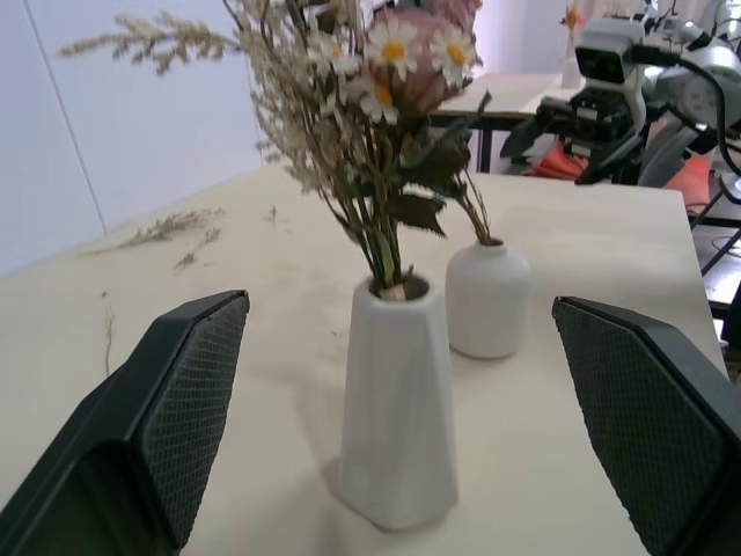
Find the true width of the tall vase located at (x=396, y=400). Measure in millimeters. Something like 51 mm.
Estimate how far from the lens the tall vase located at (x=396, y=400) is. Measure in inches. The camera is 8.1 in from the tall vase located at (x=396, y=400).
